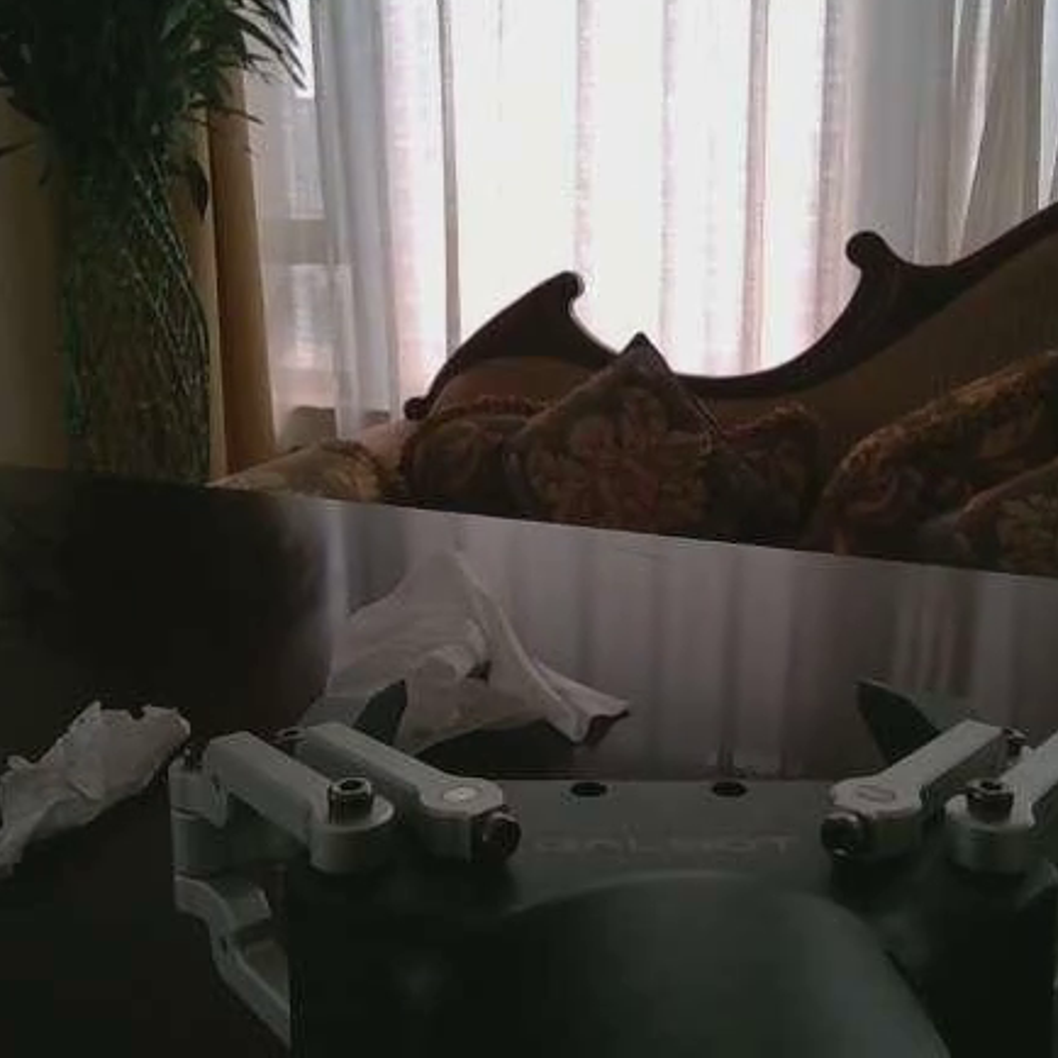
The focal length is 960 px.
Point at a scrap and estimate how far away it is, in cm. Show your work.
Location: (76, 773)
Opposite edges: (51, 749), (97, 818)
Span in the image = √((97 − 51)² + (818 − 749)²) = 83 px
True span ≈ 2.4 cm
Depth = focal length × true span ÷ span in the image = 960 × 2.4 ÷ 83 = 27.8 cm
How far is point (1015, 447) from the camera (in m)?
1.344
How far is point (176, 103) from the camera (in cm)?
192.9
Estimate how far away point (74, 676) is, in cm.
36.0
